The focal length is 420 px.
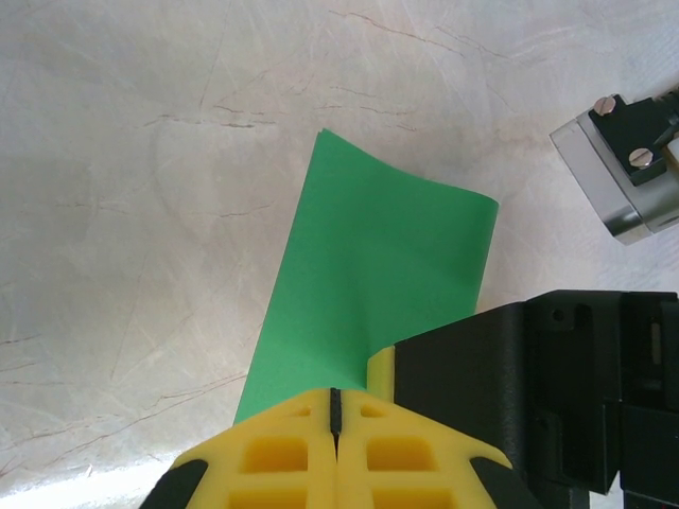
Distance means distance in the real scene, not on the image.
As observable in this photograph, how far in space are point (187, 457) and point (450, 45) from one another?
0.184 metres

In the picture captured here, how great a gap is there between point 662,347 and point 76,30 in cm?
15.4

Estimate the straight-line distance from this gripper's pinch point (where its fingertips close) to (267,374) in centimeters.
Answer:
5.5

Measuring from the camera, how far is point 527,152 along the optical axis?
0.223 metres

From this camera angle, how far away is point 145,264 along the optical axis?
11.6 cm

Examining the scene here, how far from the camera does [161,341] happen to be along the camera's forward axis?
0.396 ft

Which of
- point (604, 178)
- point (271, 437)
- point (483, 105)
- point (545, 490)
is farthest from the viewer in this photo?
point (483, 105)

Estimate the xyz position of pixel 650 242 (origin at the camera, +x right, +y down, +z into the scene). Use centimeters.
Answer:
(26.8, -1.1, 34.7)

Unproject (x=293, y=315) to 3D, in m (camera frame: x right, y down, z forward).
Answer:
(-0.014, 0.021, 0.146)

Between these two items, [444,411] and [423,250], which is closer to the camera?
[444,411]

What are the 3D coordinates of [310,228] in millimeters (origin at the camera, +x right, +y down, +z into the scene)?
(-8, -10, 147)

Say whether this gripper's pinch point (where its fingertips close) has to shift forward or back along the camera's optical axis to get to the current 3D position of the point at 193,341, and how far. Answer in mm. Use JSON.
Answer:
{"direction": "forward", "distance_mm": 34}

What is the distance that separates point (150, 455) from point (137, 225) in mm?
68

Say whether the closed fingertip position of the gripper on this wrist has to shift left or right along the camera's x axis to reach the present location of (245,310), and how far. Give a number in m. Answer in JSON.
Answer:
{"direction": "left", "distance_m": 0.029}

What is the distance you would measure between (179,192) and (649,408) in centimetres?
12.7

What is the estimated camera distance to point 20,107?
96 mm

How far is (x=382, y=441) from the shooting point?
0.070 metres

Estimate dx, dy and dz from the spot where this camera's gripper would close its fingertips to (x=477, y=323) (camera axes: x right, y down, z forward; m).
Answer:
(0.036, -0.018, 0.012)

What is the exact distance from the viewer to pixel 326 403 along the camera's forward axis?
3.21 inches

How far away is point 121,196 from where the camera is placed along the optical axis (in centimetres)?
11.1

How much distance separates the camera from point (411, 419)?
7.5 cm

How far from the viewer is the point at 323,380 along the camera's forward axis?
156mm

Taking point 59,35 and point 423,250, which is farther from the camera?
point 423,250

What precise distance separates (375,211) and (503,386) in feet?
0.275

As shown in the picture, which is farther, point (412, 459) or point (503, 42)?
point (503, 42)

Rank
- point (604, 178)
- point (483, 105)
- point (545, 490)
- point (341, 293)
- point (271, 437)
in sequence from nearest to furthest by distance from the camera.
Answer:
point (271, 437)
point (545, 490)
point (604, 178)
point (341, 293)
point (483, 105)

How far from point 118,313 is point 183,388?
0.031 meters
